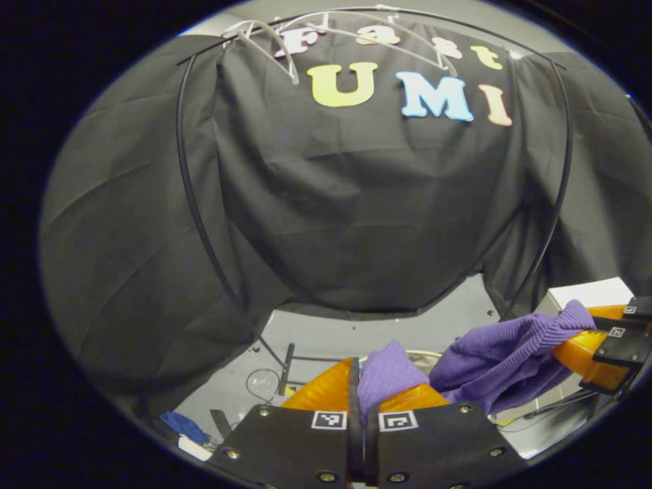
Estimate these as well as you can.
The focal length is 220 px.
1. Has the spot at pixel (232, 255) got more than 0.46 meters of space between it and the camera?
Yes
